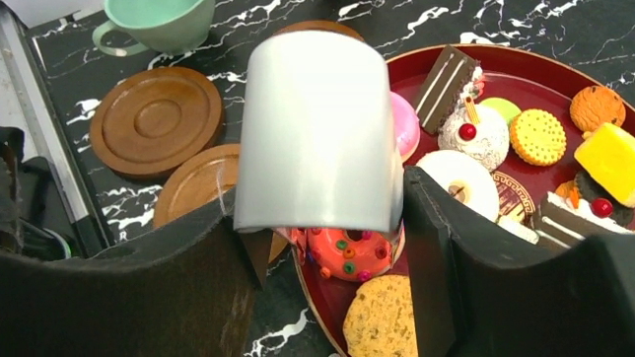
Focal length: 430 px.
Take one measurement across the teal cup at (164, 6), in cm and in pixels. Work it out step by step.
Real span ≈ 9.1 cm
Edge pixels: (103, 9), (214, 4)
Span in pixels = √((214 − 103)² + (9 − 4)²) = 111 px
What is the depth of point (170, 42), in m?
0.380
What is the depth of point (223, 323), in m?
0.086
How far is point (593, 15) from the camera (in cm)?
45.0
